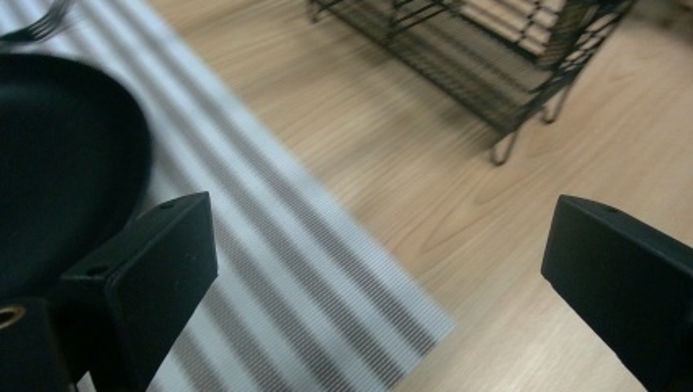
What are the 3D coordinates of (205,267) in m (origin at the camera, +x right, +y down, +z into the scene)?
(-0.034, 0.017, 0.085)

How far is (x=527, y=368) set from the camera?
177 mm

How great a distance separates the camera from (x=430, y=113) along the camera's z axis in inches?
10.34

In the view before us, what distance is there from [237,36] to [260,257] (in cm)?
20.0

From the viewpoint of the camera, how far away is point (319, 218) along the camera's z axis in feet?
0.700

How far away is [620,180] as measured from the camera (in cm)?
24.0

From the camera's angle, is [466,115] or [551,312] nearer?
[551,312]

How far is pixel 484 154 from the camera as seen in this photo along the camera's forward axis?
0.245m

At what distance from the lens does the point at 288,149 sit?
239 mm

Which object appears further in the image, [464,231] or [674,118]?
[674,118]

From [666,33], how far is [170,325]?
0.460m

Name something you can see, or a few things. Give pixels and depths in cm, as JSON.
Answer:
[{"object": "black pan", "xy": [58, 155], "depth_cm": 21.5}]

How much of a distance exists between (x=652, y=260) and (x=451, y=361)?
136mm

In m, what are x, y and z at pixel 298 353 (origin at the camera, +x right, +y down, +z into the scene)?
(-0.024, 0.078, 0.174)

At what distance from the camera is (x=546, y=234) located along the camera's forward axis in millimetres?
216

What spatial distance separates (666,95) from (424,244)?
25.4cm

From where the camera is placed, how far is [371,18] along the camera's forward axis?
31.9 centimetres

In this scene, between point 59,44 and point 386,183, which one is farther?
point 59,44
